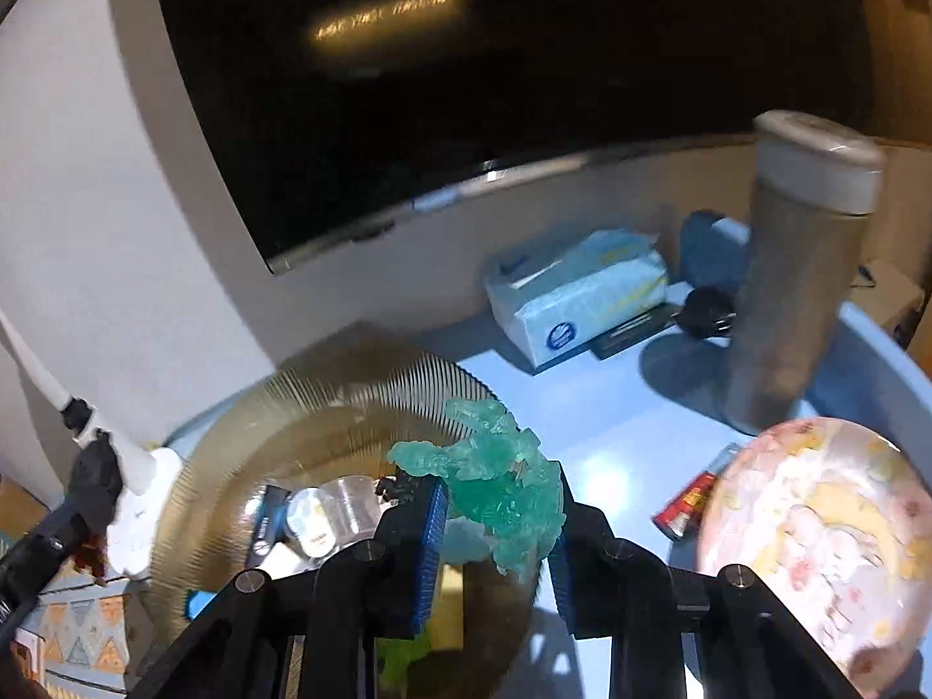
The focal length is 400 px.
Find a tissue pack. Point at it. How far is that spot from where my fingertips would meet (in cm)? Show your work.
Where the fingertips would meet: pixel (491, 480), depth: about 12.9 cm
Tissue pack: pixel (573, 293), depth: about 29.1 cm
Forward = object depth - fingertip depth = 29.1 - 12.9 = 16.2 cm
Right of the fingertips: about 6.3 cm
Down from the fingertips: about -9.4 cm
Total distance = sqrt(forward^2 + right^2 + down^2) = sqrt(16.2^2 + 6.3^2 + (-9.4)^2) = 19.8 cm
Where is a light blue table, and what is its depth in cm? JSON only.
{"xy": [613, 429], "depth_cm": 26.9}
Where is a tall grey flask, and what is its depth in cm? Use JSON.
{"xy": [794, 280], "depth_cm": 15.3}
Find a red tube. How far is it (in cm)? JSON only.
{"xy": [691, 500], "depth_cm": 20.9}
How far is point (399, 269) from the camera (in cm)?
33.2
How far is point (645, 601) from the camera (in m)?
0.06
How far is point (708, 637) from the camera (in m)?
0.06
